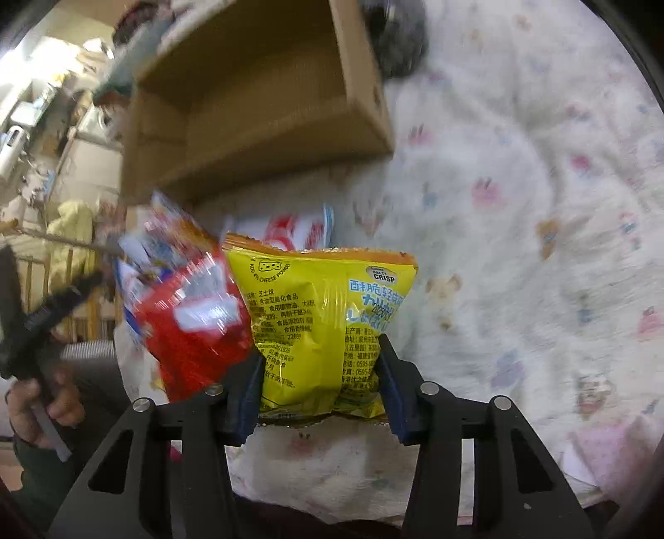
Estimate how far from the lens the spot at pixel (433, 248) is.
144 mm
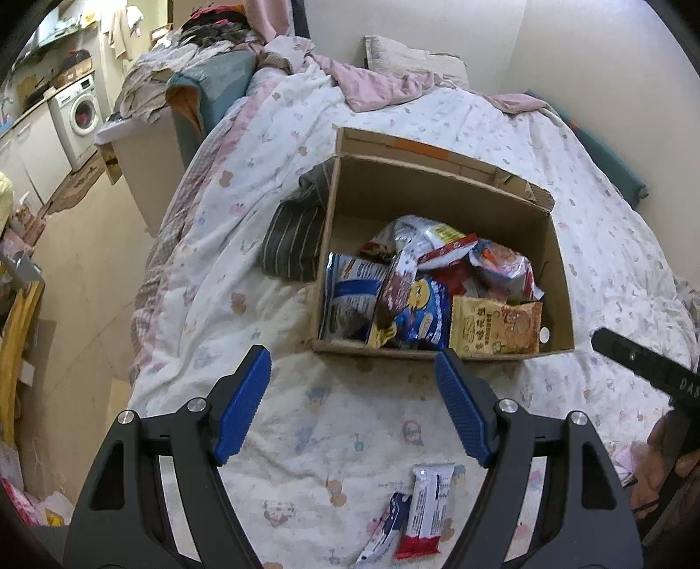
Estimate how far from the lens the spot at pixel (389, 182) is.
279 mm
